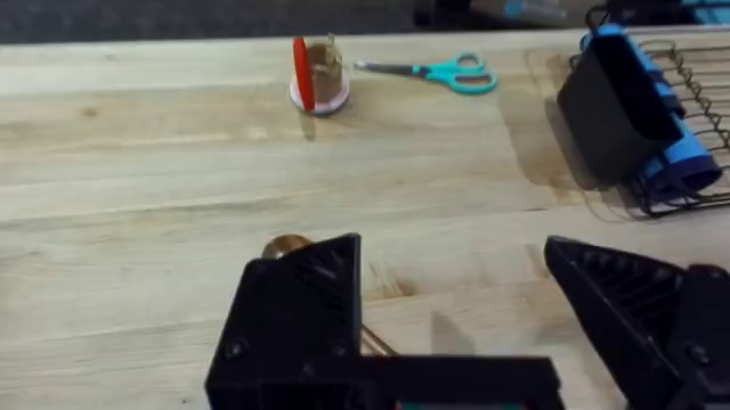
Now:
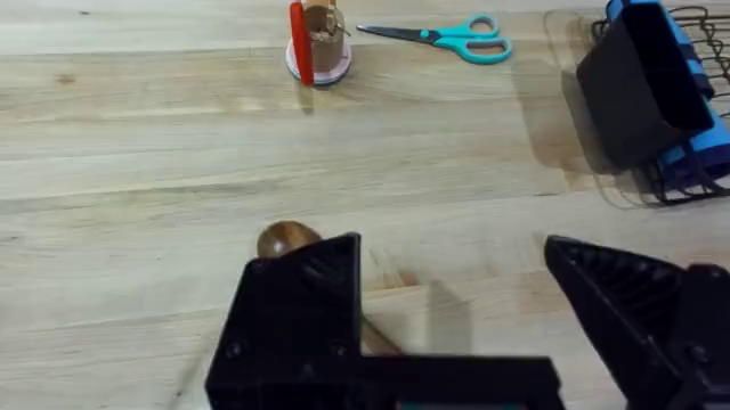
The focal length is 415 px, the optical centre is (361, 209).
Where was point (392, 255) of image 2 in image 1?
[391, 267]
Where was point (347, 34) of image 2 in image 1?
[345, 69]
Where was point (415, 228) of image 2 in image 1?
[412, 241]
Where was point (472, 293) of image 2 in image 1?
[469, 302]
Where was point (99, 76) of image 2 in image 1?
[121, 110]
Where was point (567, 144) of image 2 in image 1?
[553, 163]
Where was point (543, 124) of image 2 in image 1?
[529, 146]
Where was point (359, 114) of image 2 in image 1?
[358, 139]
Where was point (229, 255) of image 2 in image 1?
[235, 268]
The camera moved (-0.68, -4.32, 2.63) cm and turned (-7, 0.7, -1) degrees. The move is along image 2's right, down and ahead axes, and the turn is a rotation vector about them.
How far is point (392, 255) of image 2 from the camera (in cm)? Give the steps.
Same point in image 1: (391, 267)
Lens distortion: small
Corrected for the turn = (391, 267) rotated by (7, -0.7, 1) degrees = (385, 216)
Shift in y = 216 - 255 = -39 px
Pixels from centre = 216 - 209 = 7 px
Depth = (focal length · move down - pixels from centre · move ahead) / shift = (415 · (-4.32) - 7 · 2.63) / (-39) = (-1792.8 - 18.41) / (-39) = -1811.21 / (-39) = 46.4 cm
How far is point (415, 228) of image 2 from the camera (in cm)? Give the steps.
Same point in image 1: (412, 241)
Lens distortion: small
Corrected for the turn = (412, 241) rotated by (7, -0.7, 1) degrees = (407, 191)
Shift in y = 191 - 228 = -37 px
Pixels from centre = 191 - 209 = -18 px
Depth = (focal length · move down - pixels from centre · move ahead) / shift = (415 · (-4.32) - (-18) · 2.63) / (-37) = (-1792.8 - (-47.34)) / (-37) = -1745.46 / (-37) = 47.2 cm
